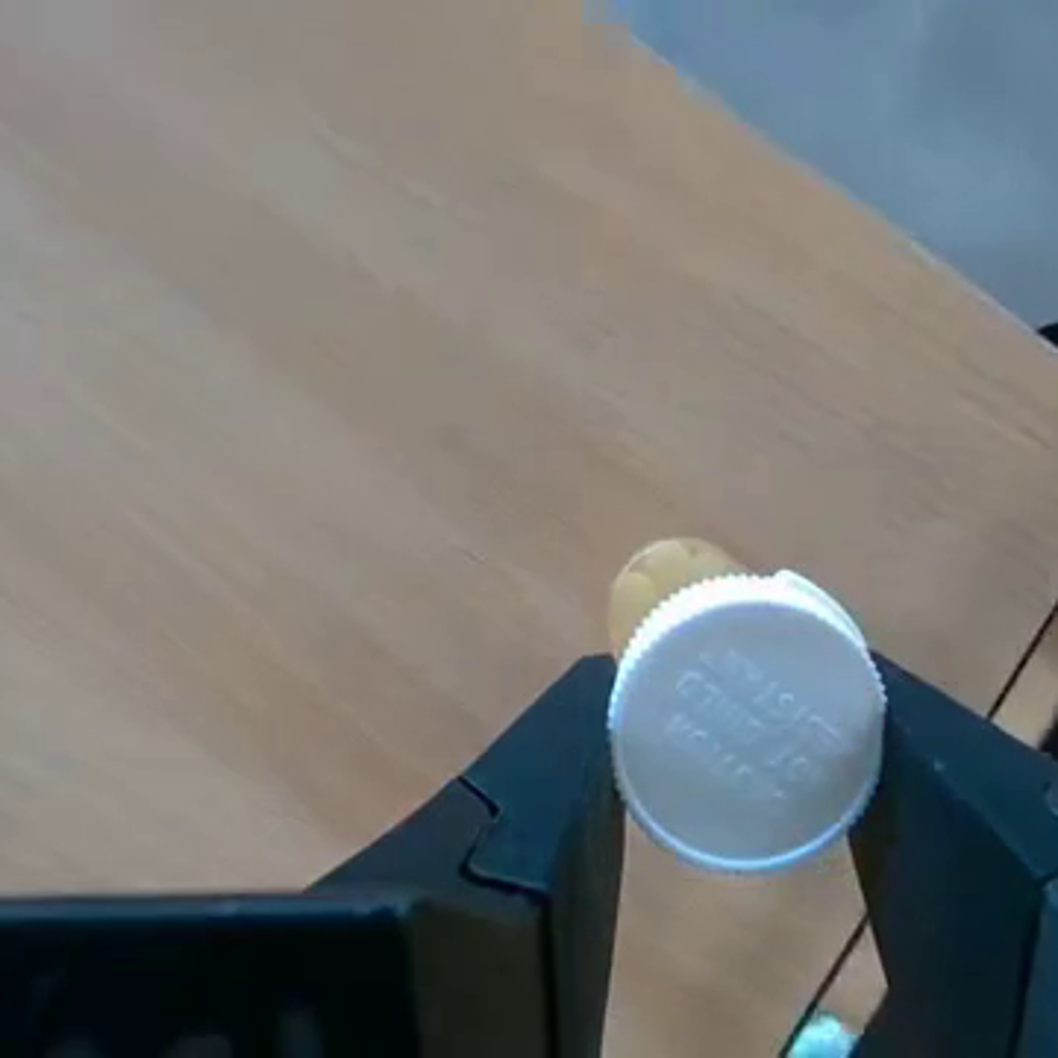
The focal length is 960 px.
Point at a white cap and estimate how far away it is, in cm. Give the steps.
Location: (750, 689)
Edge pixels: (746, 577), (746, 871)
Size in pixels = 871 - 577 = 294 px
Real size ≈ 2.6 cm
Distance from the camera = focal length × real size / size in pixels = 960 × 2.6 / 294 = 8.5 cm
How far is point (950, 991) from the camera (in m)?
0.073
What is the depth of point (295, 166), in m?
0.162
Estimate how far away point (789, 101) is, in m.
1.129
